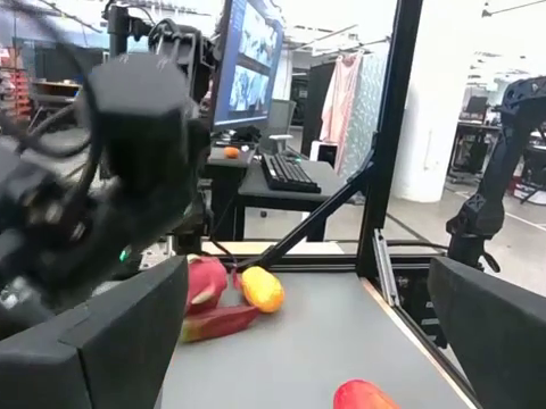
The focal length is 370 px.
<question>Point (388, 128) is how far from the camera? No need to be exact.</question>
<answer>Around 67 cm.</answer>
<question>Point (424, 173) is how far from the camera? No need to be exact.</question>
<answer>Around 413 cm.</answer>
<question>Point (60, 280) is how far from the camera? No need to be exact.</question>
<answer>Around 22 cm.</answer>
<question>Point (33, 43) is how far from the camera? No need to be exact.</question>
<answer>Around 431 cm.</answer>
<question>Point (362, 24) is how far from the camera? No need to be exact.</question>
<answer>Around 461 cm.</answer>
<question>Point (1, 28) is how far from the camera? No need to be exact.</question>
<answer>Around 420 cm.</answer>
